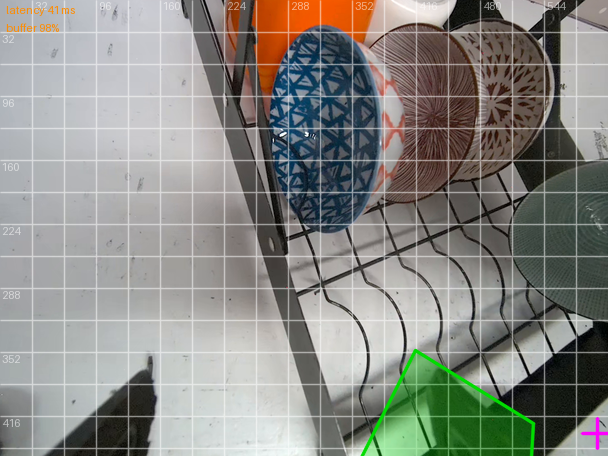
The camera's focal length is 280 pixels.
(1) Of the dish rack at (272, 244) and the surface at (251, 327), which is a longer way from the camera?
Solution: The surface at (251, 327)
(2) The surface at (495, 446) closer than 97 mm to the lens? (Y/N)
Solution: Y
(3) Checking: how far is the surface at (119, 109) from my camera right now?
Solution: Approximately 217 mm
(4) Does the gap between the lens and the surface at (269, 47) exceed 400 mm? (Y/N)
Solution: N
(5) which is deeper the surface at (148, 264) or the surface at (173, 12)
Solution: The surface at (173, 12)
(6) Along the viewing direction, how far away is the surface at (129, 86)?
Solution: Approximately 224 mm
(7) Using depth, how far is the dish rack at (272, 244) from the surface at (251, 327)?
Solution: Approximately 74 mm
